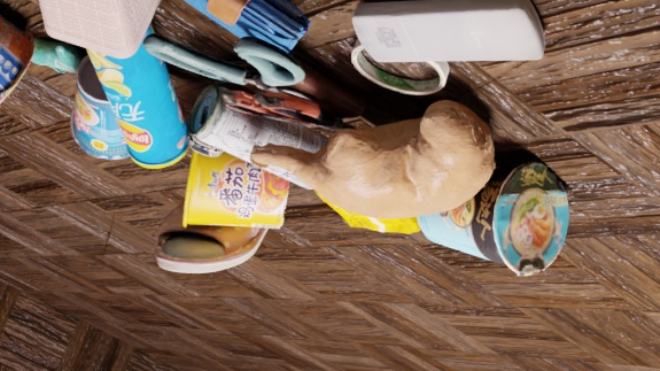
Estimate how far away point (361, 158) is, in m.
0.950
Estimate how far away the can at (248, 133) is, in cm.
106.0
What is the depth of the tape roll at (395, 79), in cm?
92.5
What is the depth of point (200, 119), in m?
1.079
